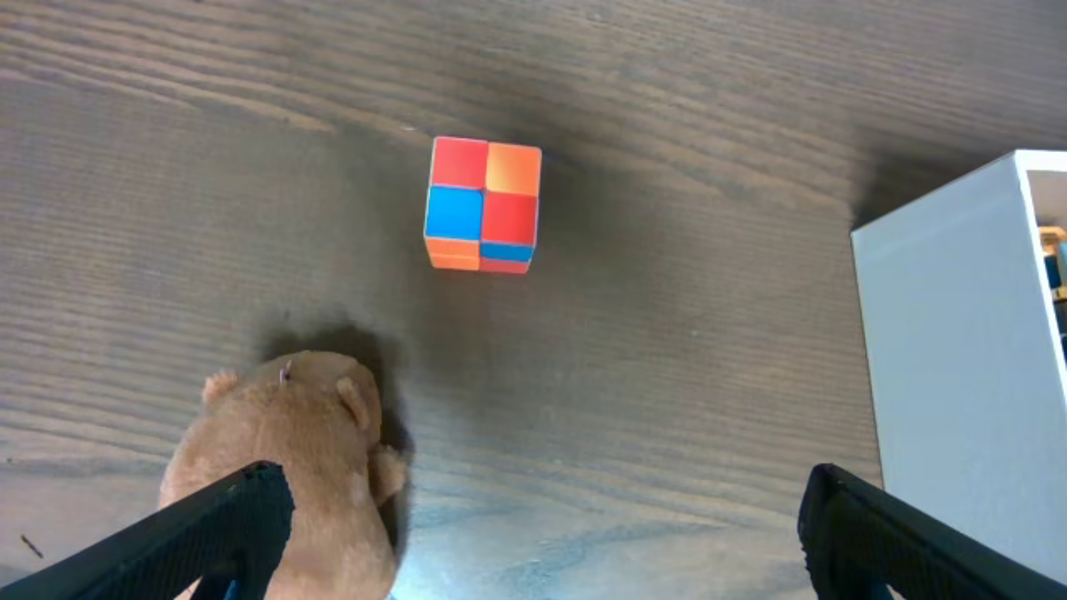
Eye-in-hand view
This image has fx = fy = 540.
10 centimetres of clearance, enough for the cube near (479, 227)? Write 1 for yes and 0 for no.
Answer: 1
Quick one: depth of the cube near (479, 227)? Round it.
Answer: Roughly 24 centimetres from the viewpoint.
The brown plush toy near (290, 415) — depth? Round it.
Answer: Around 19 centimetres.
